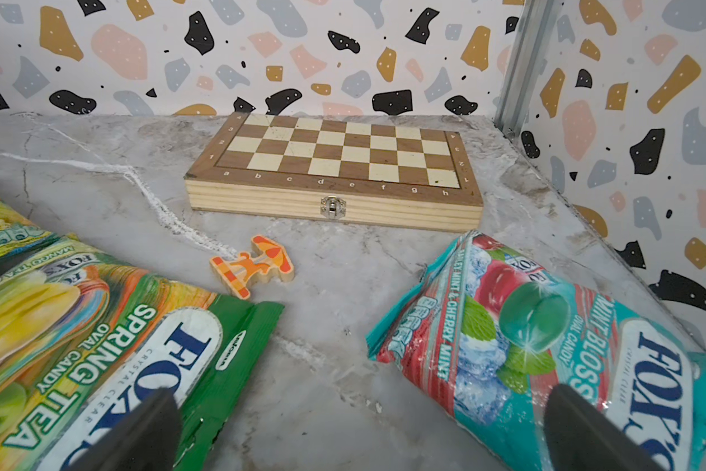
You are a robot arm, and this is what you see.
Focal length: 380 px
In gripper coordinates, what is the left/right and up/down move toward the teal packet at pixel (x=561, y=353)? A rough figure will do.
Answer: Right: 0.10 m; down: 0.06 m
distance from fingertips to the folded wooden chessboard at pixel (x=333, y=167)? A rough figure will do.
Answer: Around 0.24 m
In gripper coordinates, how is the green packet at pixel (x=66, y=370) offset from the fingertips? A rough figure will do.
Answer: Left: 0.13 m; down: 0.06 m; forward: 0.06 m
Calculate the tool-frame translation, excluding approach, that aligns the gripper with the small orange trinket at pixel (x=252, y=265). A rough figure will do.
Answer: Left: 0.07 m; down: 0.07 m
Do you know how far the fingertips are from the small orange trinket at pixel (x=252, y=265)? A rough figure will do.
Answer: Around 0.18 m
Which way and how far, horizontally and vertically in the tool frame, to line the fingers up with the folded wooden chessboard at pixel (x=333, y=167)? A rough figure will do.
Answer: Left: 0.02 m; down: 0.04 m
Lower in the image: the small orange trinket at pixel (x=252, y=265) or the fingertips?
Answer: The fingertips
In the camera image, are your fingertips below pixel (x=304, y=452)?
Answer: No
